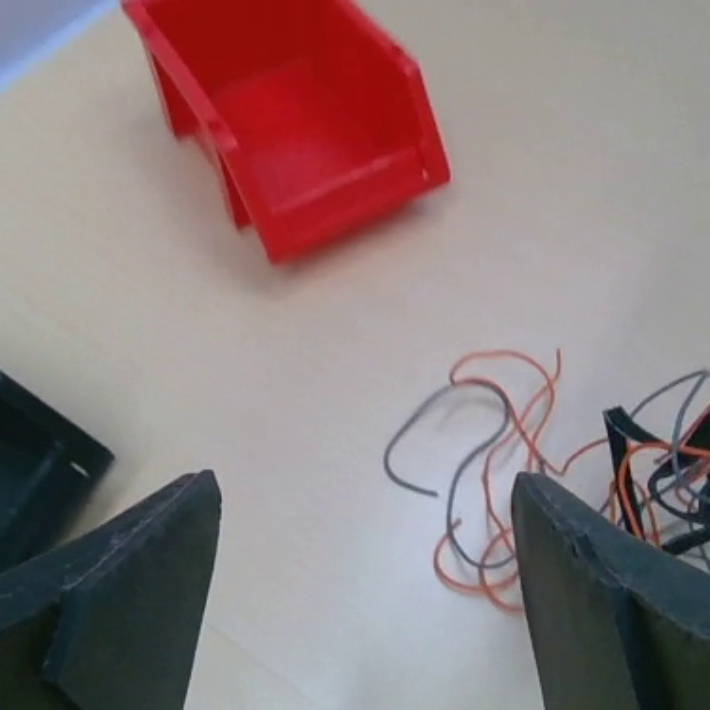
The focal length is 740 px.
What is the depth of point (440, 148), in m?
0.426
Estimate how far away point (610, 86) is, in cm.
51.9
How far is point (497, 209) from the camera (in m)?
0.463
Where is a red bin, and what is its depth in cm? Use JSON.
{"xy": [305, 108], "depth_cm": 49.5}
